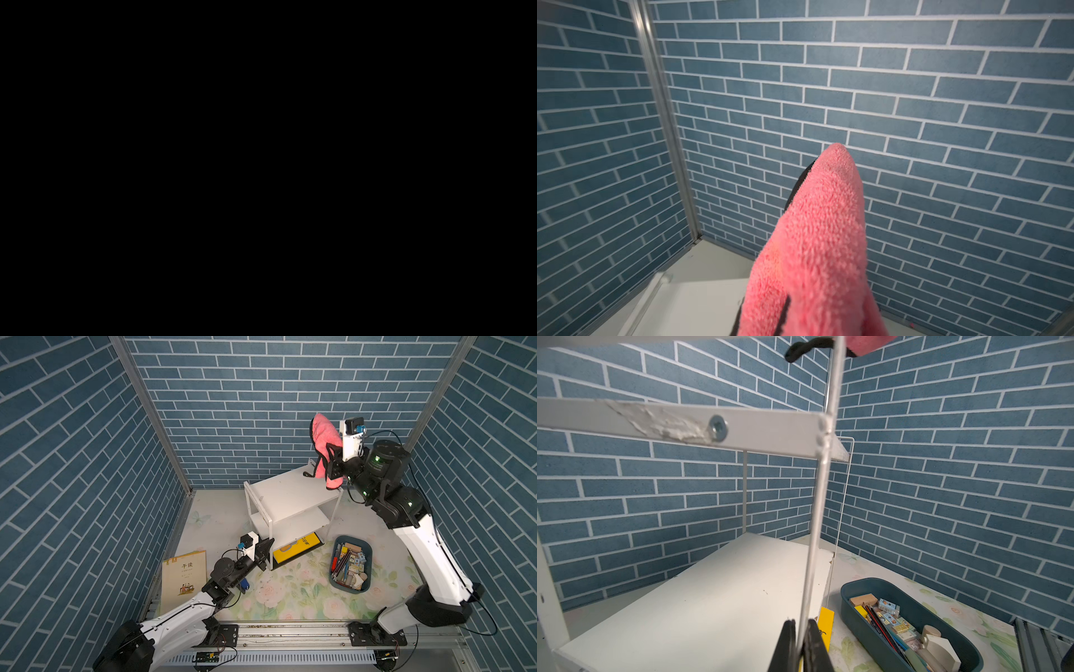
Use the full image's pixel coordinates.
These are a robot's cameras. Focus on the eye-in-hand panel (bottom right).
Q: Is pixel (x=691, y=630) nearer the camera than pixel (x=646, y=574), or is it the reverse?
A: Measured from the camera, the closer of pixel (x=691, y=630) and pixel (x=646, y=574) is pixel (x=691, y=630).
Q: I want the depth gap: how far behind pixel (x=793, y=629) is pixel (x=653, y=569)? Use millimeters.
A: Pixel (x=653, y=569) is more remote from the camera than pixel (x=793, y=629) by 423 mm.
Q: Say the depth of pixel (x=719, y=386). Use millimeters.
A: The distance from the camera to pixel (x=719, y=386) is 504 mm.
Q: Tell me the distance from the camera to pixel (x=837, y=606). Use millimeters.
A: Looking through the camera, pixel (x=837, y=606) is about 480 mm away.
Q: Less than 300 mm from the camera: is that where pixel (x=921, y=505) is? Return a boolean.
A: False
